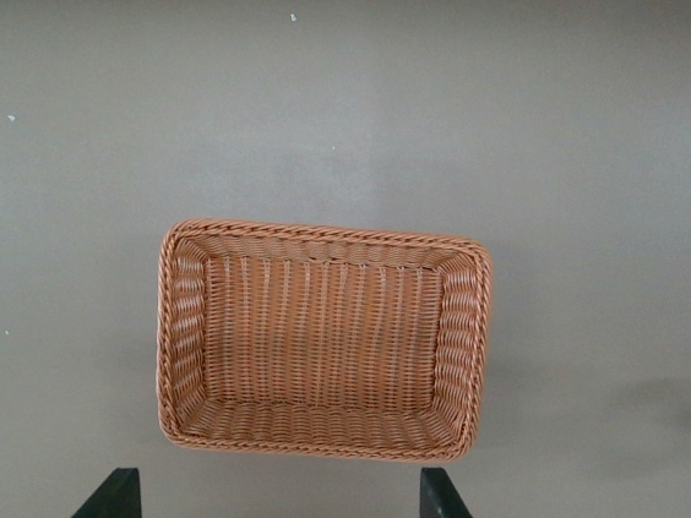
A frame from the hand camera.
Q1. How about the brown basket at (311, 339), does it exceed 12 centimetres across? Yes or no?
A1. Yes

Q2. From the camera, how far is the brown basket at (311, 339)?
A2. 22 inches

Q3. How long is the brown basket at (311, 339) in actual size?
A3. 13 inches

